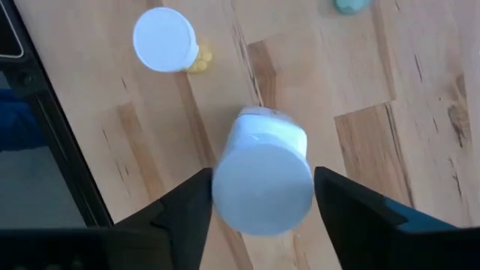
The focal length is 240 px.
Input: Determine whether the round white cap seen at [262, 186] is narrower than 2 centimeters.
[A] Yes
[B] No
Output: B
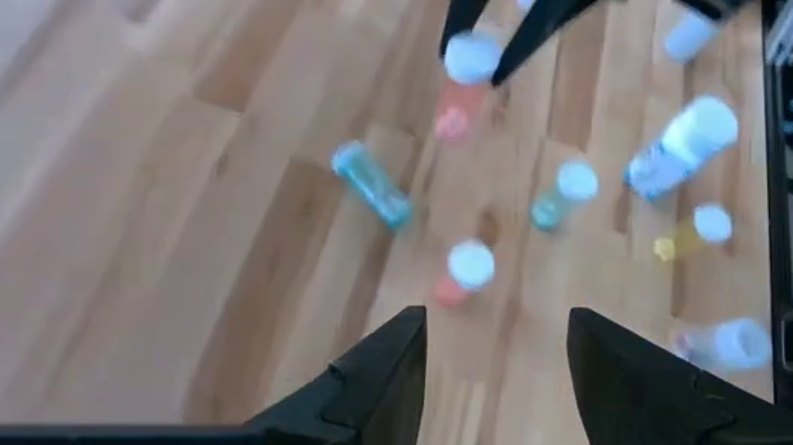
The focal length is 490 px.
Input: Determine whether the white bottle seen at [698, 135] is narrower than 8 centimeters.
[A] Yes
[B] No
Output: A
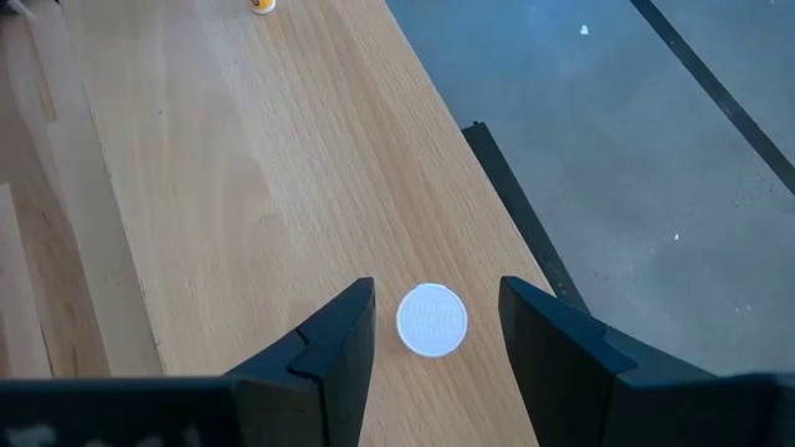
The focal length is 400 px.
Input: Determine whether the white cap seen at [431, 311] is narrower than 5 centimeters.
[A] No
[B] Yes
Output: B
